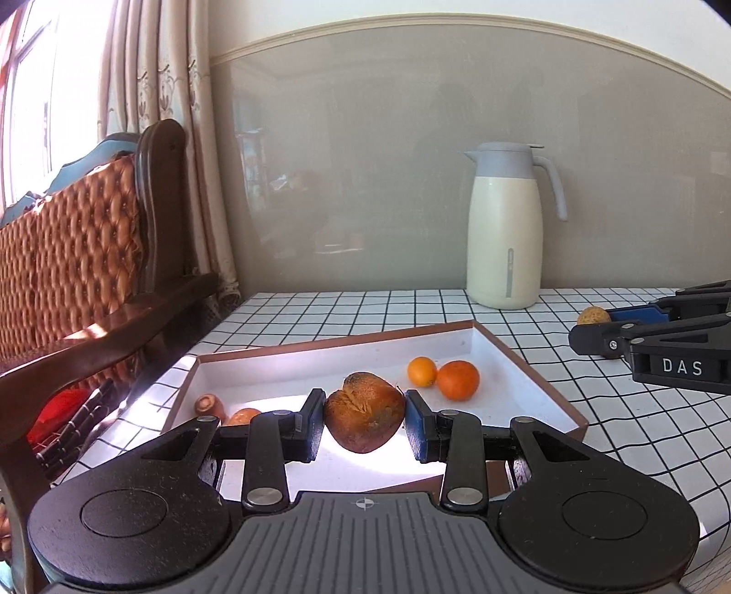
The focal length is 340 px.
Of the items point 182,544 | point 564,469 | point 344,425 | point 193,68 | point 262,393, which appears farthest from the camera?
point 193,68

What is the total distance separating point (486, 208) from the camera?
1.625ft

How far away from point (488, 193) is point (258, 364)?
41.5 cm

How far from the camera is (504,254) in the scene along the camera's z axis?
1.639 feet

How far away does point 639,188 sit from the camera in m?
0.523

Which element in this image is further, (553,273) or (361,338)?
(553,273)

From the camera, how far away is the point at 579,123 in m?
0.505

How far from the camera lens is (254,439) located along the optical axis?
84mm

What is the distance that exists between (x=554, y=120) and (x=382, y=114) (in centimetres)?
34.5

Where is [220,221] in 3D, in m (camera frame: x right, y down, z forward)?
(-0.308, -0.202, 0.664)

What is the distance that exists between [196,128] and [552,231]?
29.97 inches

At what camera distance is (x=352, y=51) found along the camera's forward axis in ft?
1.723

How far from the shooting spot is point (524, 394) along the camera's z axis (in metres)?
0.299

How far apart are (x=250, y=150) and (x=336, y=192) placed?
0.212 metres

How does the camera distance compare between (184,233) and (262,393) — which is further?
(184,233)

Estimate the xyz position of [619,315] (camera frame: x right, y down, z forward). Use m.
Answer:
(0.168, 0.000, 0.182)

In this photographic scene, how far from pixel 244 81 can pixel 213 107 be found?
3.56 inches

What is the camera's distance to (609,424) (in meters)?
0.262

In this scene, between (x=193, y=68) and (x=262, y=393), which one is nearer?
(x=262, y=393)

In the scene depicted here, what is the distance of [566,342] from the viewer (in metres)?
0.421

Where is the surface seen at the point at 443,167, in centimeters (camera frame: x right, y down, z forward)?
(14.8, -28.1, 59.4)

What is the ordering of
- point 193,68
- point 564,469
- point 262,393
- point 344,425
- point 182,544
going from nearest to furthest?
point 182,544 → point 564,469 → point 344,425 → point 262,393 → point 193,68

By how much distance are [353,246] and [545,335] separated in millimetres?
404
